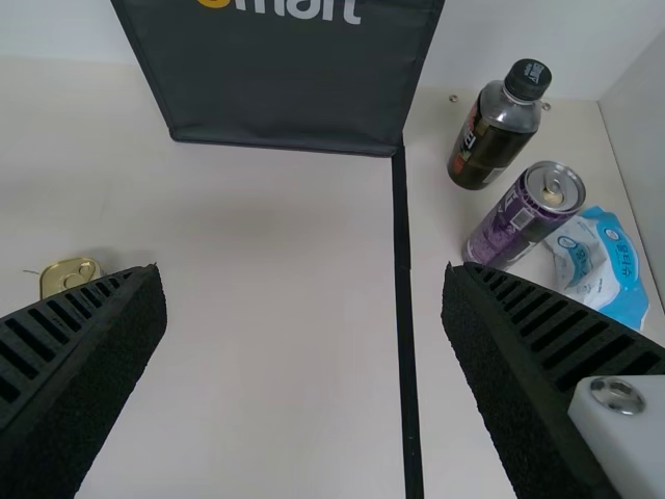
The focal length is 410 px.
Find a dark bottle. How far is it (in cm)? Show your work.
Pixel: (497, 129)
Edge pixels: (467, 188), (535, 60)
Size in pixels = √((535 − 467)² + (188 − 60)²) = 145 px
True size ≈ 16.3 cm
Depth = focal length × true size / size in pixels = 410 × 16.3 / 145 = 46.1 cm
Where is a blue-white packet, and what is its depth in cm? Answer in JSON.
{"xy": [596, 264], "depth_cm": 42.7}
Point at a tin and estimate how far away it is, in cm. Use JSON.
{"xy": [69, 276], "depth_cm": 39.7}
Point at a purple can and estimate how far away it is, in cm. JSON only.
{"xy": [519, 218], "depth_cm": 36.9}
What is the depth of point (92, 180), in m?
0.494
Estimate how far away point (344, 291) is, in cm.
45.7
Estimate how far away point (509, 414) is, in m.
0.075
